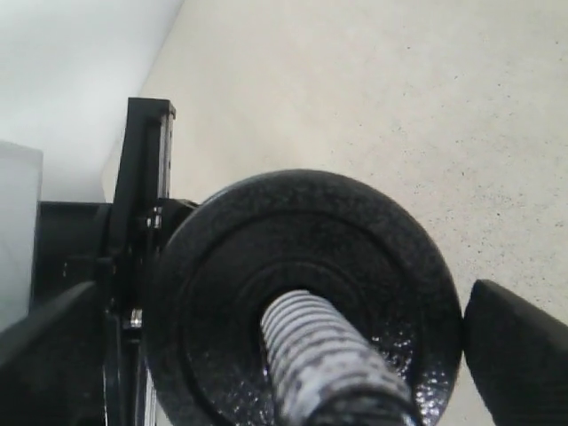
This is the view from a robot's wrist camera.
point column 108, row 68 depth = 77.2 cm
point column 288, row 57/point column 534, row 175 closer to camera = point column 534, row 175
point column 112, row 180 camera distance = 87.7 cm
